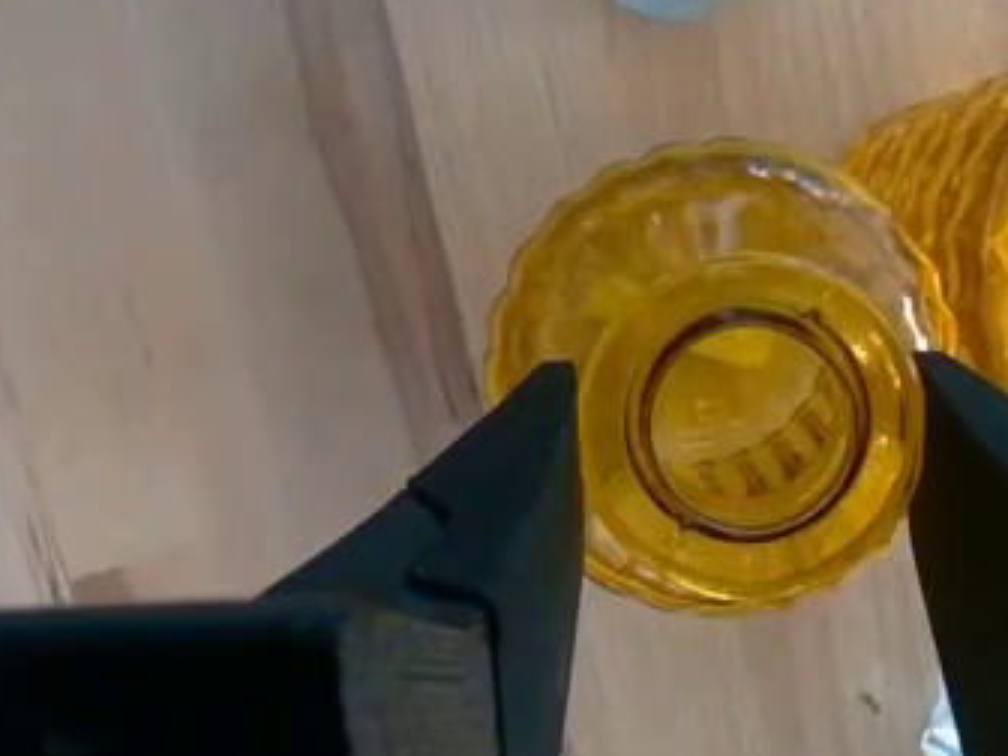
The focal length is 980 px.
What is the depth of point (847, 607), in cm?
21.3
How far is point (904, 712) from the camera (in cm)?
21.6
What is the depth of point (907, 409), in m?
0.098
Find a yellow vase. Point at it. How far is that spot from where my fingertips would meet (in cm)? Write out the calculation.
Where the fingertips would meet: pixel (740, 404), depth ≈ 10.9 cm
Yellow vase: pixel (724, 283), depth ≈ 10.2 cm
Ahead = object depth − fingertip depth = 10.2 − 10.9 = -0.7 cm
Right of the fingertips ≈ -0.2 cm
Down from the fingertips ≈ -1.4 cm
Distance = √(ahead² + right² + down²) = √((-0.7)² + (-0.2)² + (-1.4)²) = 1.6 cm
